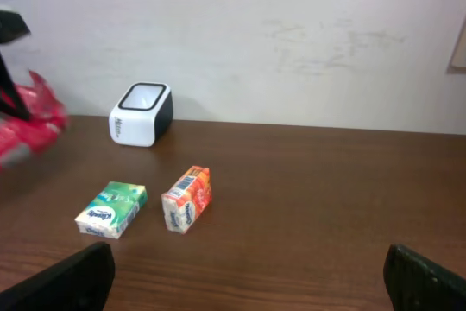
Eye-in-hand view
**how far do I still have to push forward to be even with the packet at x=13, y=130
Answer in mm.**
about 209 mm

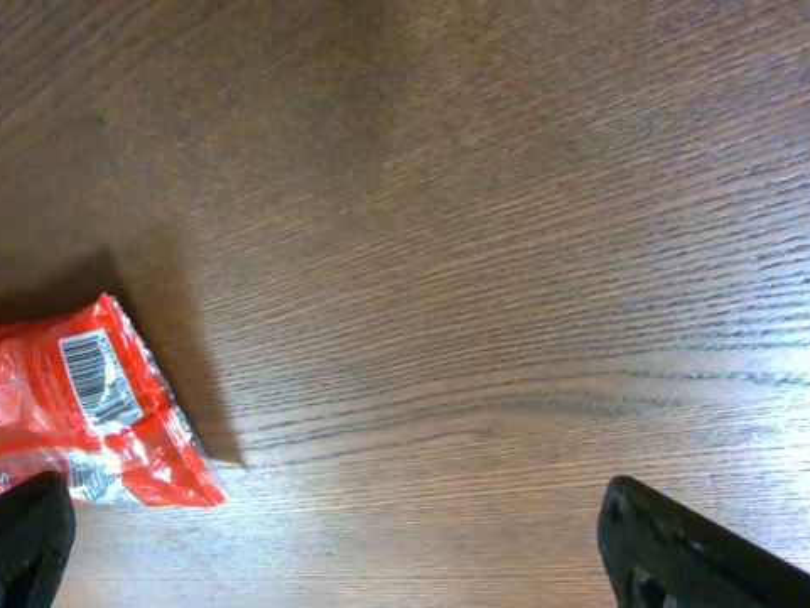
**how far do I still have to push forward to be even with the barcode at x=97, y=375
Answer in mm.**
about 118 mm

